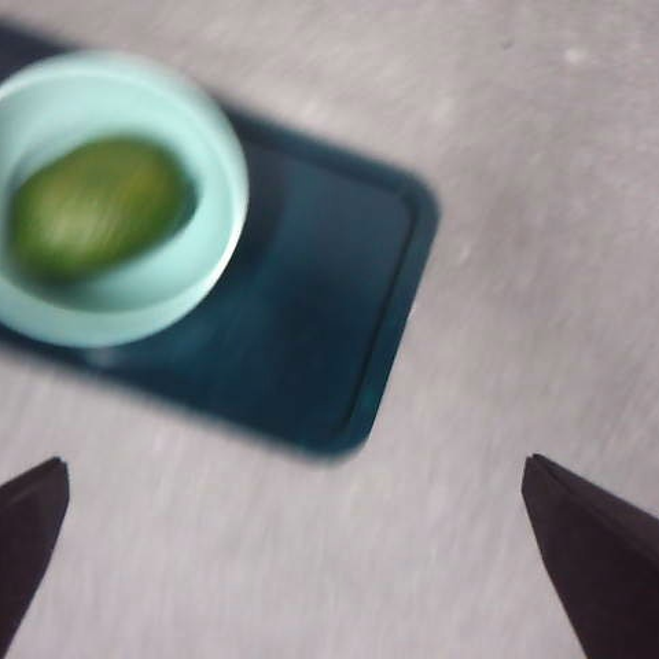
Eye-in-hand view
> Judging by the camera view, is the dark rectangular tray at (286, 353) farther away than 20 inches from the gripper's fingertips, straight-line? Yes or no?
no
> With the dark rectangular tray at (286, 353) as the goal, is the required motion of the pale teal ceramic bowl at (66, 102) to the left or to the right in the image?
right
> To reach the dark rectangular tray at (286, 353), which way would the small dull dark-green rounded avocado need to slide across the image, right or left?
right
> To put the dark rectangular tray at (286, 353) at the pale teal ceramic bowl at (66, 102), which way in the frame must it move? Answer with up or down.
up
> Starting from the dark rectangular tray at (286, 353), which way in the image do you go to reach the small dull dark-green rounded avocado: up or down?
up
